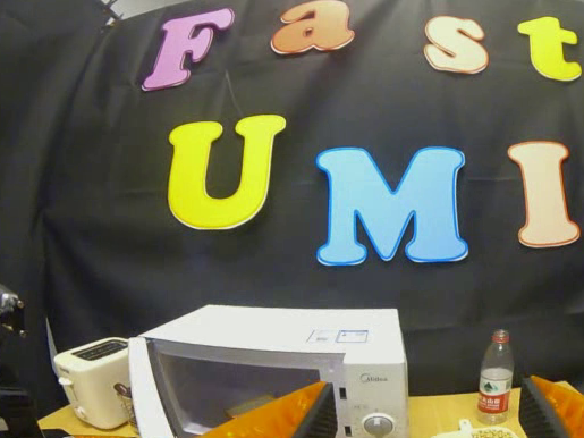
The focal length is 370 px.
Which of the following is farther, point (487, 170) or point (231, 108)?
point (231, 108)

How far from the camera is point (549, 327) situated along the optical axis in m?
0.657

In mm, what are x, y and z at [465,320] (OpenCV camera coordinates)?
(383, 268, 722)

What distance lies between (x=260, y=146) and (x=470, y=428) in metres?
0.835

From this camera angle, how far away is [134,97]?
1029 mm

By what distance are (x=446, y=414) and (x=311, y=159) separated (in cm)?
70.9

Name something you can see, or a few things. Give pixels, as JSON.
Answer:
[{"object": "microwave", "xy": [282, 380]}]

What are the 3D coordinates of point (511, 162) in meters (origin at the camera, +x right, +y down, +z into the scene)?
(0.517, -0.163, 0.740)

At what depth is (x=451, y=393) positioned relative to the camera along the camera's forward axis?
2.282ft

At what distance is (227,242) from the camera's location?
0.885 m

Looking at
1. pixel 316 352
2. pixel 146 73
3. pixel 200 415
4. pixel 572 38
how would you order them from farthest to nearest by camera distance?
pixel 146 73, pixel 572 38, pixel 200 415, pixel 316 352

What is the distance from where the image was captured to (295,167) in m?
0.867

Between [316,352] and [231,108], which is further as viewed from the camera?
[231,108]

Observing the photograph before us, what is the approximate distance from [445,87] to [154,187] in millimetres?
821

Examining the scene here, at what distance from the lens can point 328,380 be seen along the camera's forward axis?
45.2 centimetres

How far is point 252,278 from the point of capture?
2.821ft

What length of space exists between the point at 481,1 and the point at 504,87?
38.6cm

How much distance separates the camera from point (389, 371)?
0.409m
